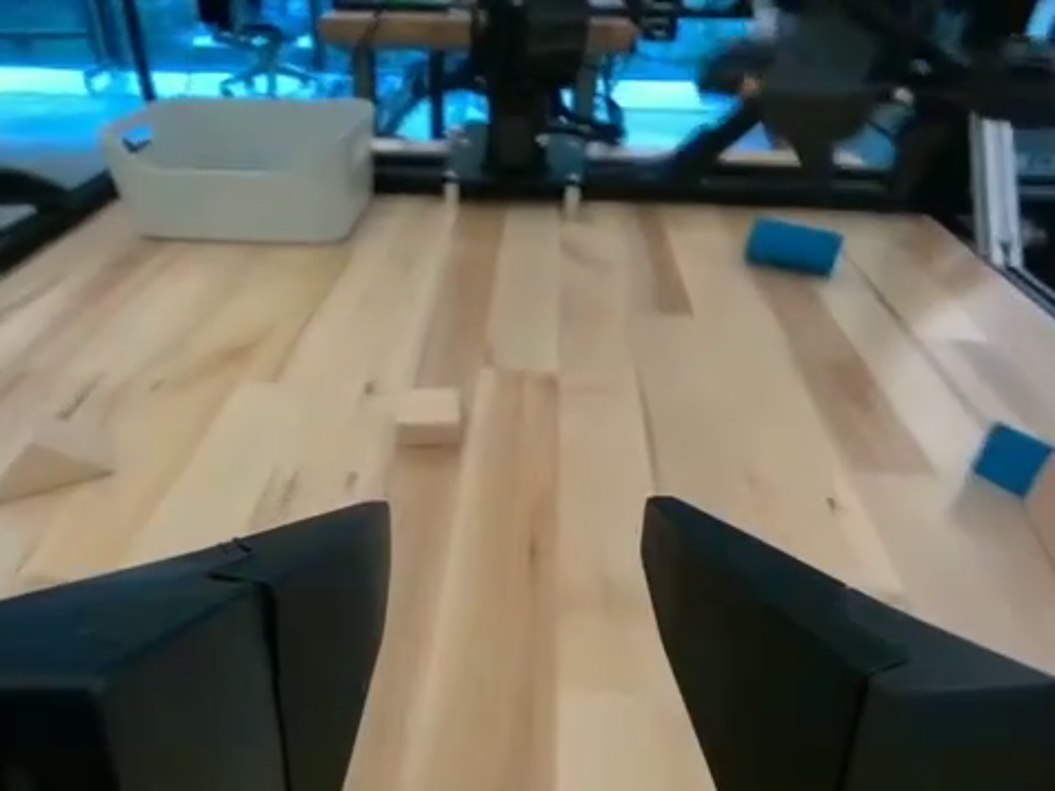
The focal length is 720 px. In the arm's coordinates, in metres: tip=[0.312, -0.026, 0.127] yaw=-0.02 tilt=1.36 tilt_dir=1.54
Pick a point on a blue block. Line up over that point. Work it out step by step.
Blue block: pixel (1011, 458)
Spot straight below the gripper: below the image
Error right in the image ≈ 0.245 m
Error up in the image ≈ 0.177 m
Image right, in the arm's axes = (cos(yaw), sin(yaw)) = (cos(-0.02), sin(-0.02)) = (1.000, -0.020)
Image up, in the arm's axes = (-sin(yaw), cos(yaw)) = (0.020, 1.000)
Move = error right × image right + error up × image up = 0.245 × (1.000, -0.020) + 0.177 × (0.020, 1.000) = (0.249, 0.172) m
Goal = tip + move = (0.312, -0.026) + (0.249, 0.172) = (0.561, 0.146) m
Length of the move = √(0.249² + 0.172²) = 0.303 m
Already lined up (within 0.02 m)? 0.303 ≥ 0.02, so no
